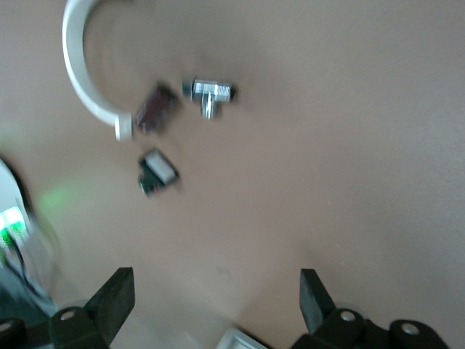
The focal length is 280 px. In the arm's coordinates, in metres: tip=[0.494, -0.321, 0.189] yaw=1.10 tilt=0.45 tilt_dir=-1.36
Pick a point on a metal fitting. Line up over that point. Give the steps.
Metal fitting: pixel (211, 92)
Where the gripper would land: (283, 174)
Gap right in the picture ≈ -0.079 m
Gap up in the picture ≈ 0.093 m
Picture right, in the arm's axes = (cos(yaw), sin(yaw)) = (cos(1.10), sin(1.10)) = (0.454, 0.891)
Picture up, in the arm's axes = (-sin(yaw), cos(yaw)) = (-0.891, 0.454)
Move = gap right × picture right + gap up × picture up = -0.079 × (0.454, 0.891) + 0.093 × (-0.891, 0.454) = (-0.119, -0.028) m
Target = tip + move = (0.494, -0.321) + (-0.119, -0.028) = (0.375, -0.349) m
Distance to move = √((-0.119)² + (-0.028)²) = 0.122 m
Lined up before moving (within 0.02 m)? 0.122 ≥ 0.02, so no
